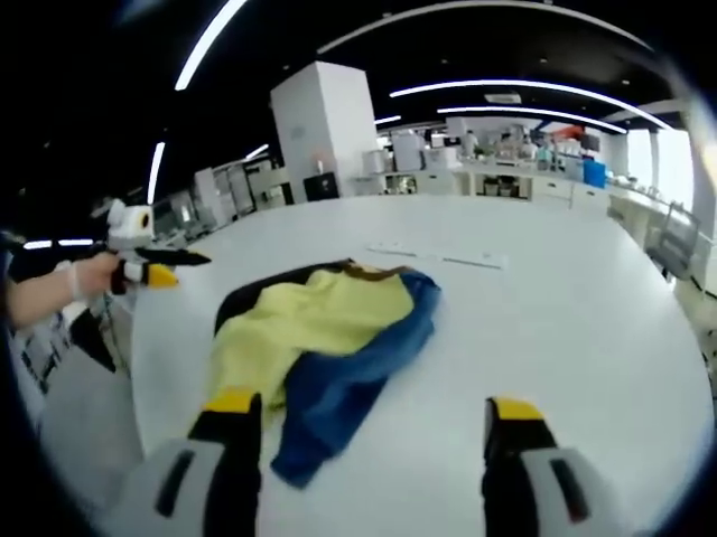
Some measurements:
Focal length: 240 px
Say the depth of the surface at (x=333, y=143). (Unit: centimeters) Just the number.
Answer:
249.2
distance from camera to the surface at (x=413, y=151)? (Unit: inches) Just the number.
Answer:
83.3
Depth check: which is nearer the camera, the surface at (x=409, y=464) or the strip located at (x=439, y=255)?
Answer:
surface at (x=409, y=464)
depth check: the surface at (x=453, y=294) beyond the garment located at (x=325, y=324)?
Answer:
Yes
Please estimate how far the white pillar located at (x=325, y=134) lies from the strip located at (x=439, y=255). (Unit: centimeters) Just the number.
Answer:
281.2
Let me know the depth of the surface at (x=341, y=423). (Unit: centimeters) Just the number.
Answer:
18.0
